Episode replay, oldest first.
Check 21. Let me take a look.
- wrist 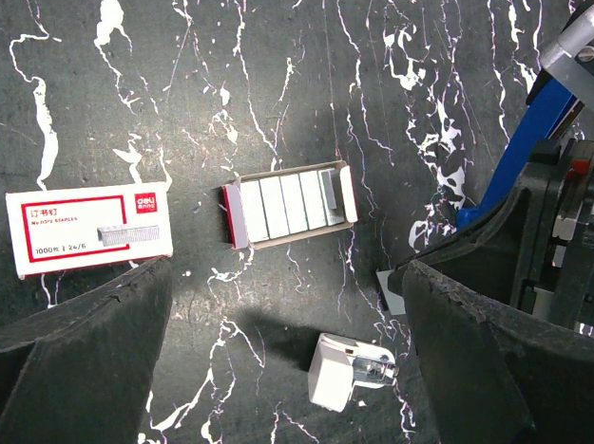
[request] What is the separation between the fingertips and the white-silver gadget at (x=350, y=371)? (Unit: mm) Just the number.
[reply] 75
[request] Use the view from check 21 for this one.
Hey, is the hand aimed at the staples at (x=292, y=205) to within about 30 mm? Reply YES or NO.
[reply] NO.
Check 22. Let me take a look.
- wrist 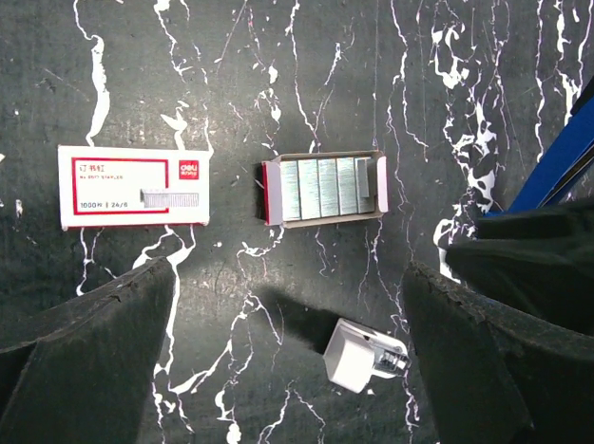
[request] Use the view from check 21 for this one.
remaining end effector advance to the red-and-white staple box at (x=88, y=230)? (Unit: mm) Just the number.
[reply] 37
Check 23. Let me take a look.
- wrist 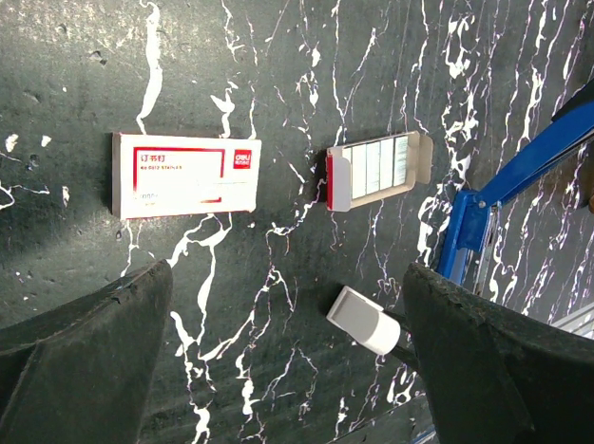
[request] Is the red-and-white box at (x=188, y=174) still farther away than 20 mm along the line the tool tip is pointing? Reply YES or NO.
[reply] YES.
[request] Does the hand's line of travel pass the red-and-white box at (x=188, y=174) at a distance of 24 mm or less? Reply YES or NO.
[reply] NO.
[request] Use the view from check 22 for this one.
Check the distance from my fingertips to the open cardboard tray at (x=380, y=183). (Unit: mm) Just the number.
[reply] 127
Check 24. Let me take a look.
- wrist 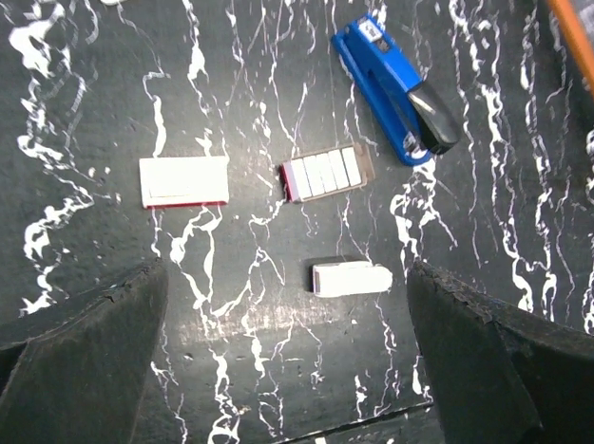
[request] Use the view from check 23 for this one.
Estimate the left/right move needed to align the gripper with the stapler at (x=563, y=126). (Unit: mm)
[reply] right: 193
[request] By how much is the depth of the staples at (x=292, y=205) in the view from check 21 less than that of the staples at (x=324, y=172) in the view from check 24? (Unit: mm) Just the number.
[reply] 138
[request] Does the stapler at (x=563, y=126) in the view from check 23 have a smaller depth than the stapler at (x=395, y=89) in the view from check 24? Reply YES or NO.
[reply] YES.
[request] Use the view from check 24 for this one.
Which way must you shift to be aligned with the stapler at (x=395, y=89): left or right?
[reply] right
